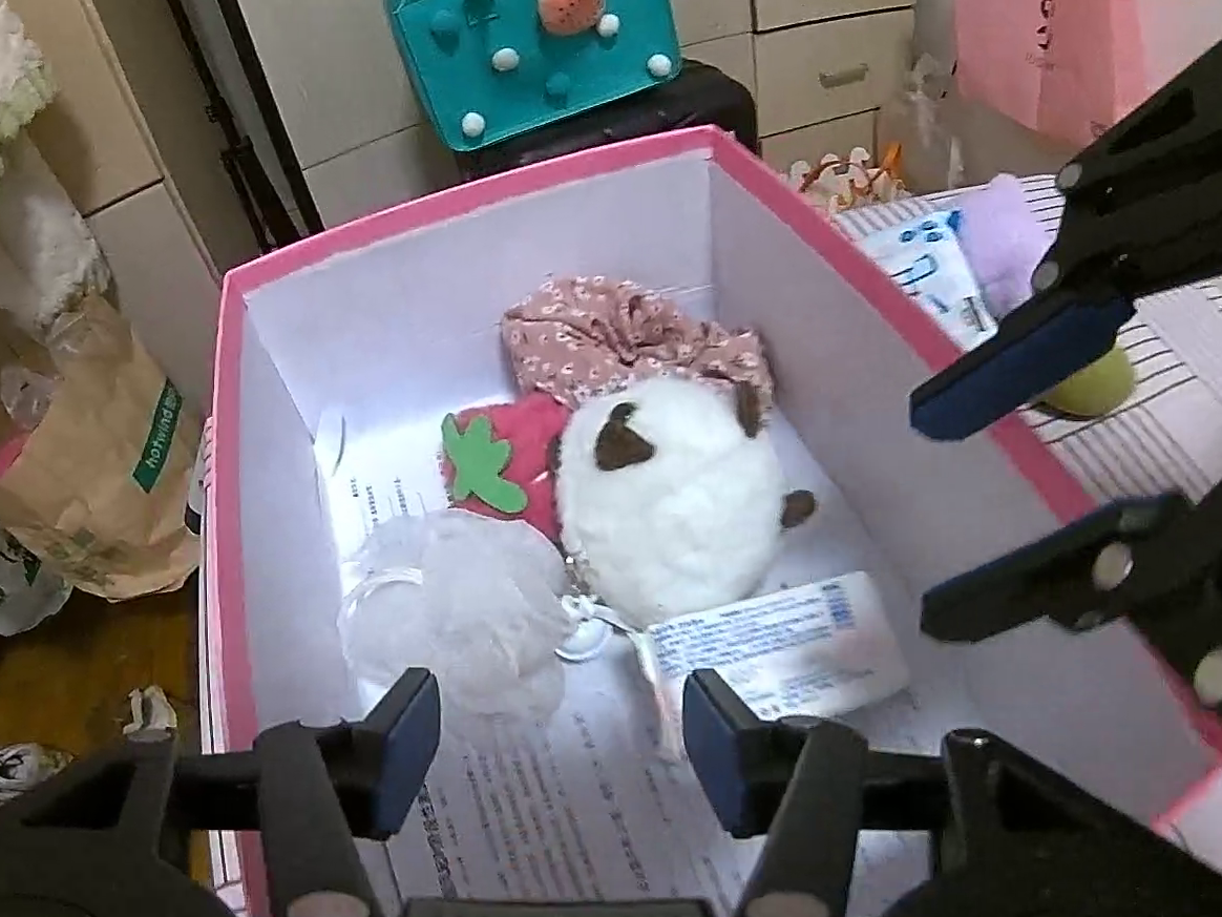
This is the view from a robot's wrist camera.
The true width of the white plush at column 670, row 535 is 7.0 cm.
Between the white plush at column 670, row 535 and the pink bag, the one more in the foreground is the white plush.
The Euclidean distance from the white plush at column 670, row 535 to the pink bag at column 1044, row 14 measures 99.8 cm.
